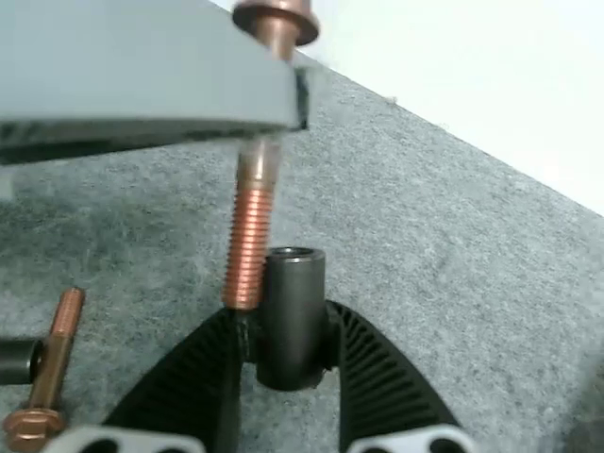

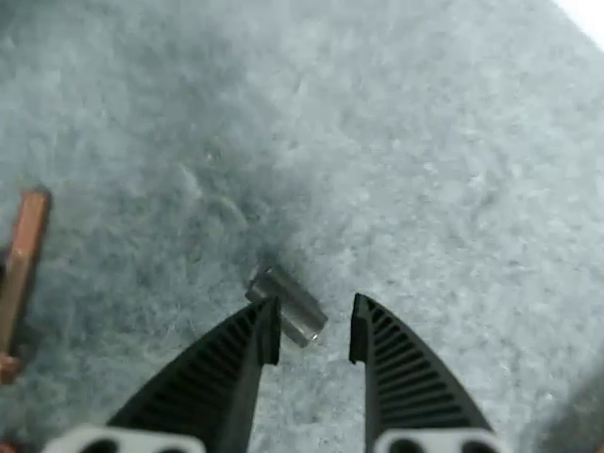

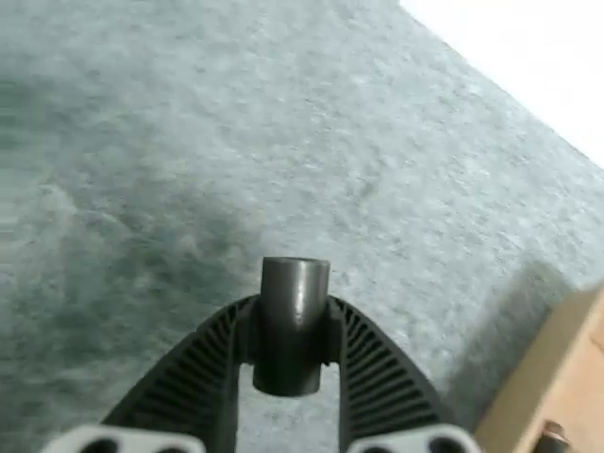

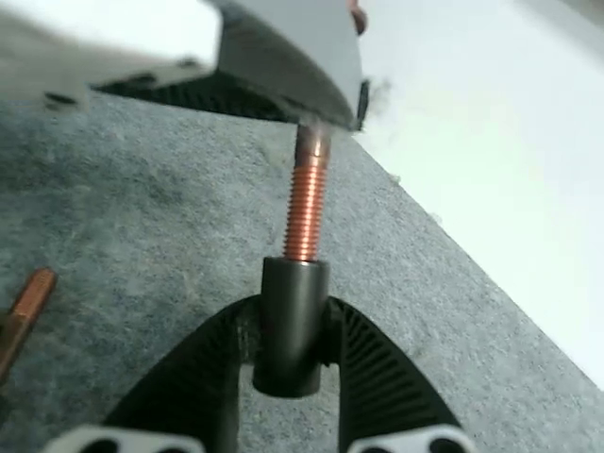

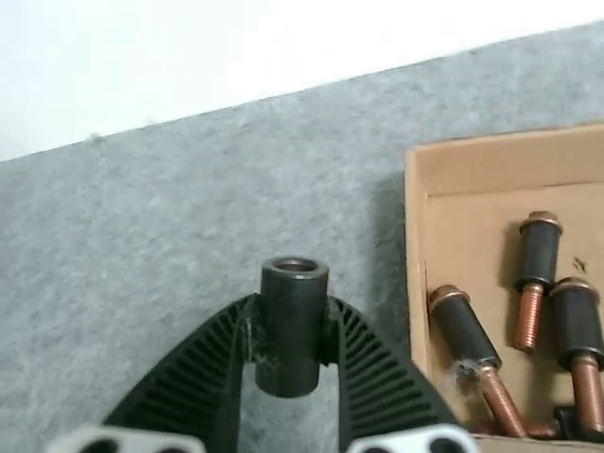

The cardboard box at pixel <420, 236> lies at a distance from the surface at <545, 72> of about two hundred six millimetres.
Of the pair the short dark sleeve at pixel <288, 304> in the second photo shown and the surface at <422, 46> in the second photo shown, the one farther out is the surface at <422, 46> in the second photo shown.
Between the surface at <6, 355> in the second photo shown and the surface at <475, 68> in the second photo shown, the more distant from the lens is the surface at <475, 68> in the second photo shown.
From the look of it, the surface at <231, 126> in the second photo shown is two hundred ten millimetres from the camera.
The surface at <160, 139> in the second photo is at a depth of one hundred ninety-eight millimetres.
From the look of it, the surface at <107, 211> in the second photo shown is one hundred eighty-one millimetres from the camera.
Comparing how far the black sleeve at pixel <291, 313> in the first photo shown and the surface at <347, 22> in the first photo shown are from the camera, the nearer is the black sleeve at pixel <291, 313> in the first photo shown.
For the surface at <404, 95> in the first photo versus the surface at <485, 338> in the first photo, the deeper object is the surface at <404, 95> in the first photo.
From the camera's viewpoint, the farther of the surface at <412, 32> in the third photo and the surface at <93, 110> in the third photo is the surface at <412, 32> in the third photo.
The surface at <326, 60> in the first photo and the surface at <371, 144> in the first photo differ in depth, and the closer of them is the surface at <371, 144> in the first photo.
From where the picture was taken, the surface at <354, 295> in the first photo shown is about two hundred forty-nine millimetres away.
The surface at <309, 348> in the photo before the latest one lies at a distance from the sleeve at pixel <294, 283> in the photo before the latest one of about seventeen millimetres.
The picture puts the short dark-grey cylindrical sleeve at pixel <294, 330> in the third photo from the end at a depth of one hundred twelve millimetres.
